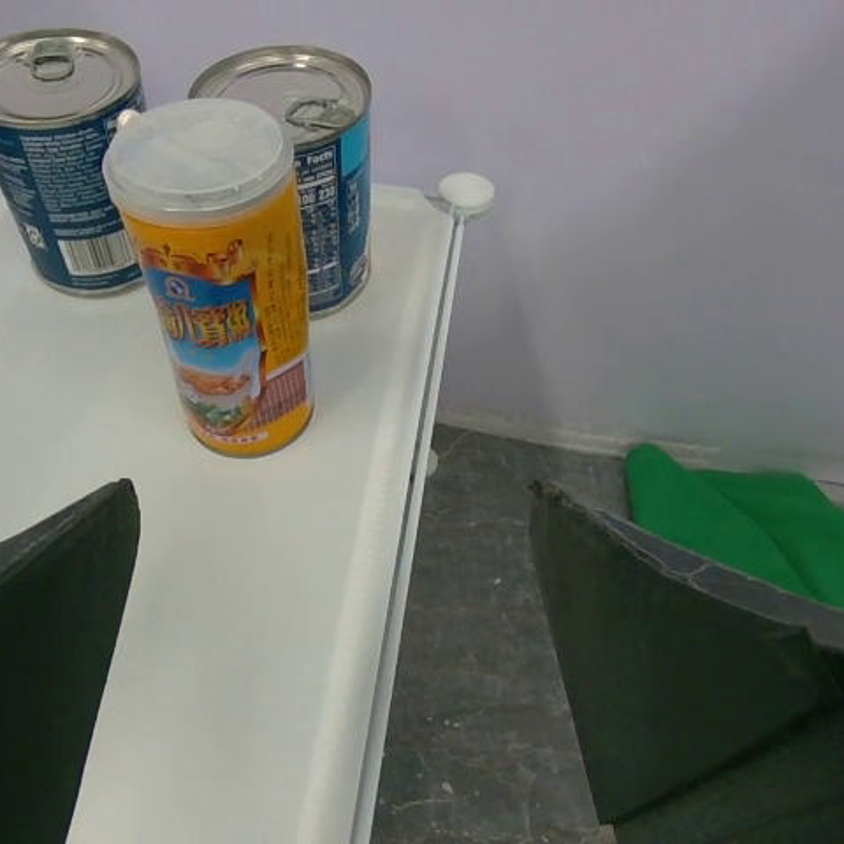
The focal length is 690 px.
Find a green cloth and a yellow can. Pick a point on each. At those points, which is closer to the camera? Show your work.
Green cloth: at (767, 526), depth ≈ 60.7 cm
Yellow can: at (201, 180), depth ≈ 22.4 cm
Comparison: 22.4 < 60.7
Closer: yellow can
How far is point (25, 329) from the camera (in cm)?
37.6
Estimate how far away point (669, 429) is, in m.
0.66
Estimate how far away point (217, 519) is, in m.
0.31
